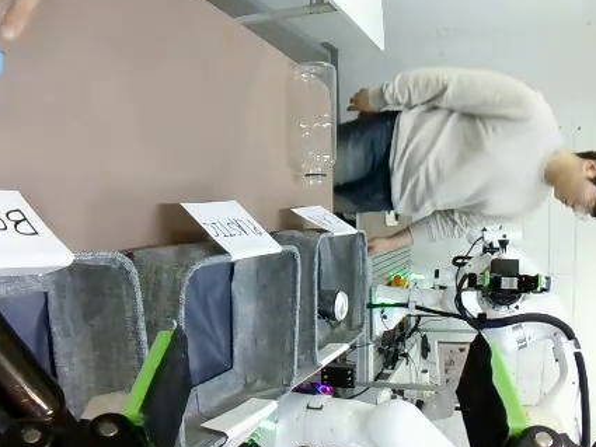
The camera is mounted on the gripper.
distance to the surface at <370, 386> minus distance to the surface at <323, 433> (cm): 116
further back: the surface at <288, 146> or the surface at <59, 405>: surface at <288, 146>
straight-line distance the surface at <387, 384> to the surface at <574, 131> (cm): 192
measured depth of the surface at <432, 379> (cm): 257
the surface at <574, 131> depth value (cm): 276
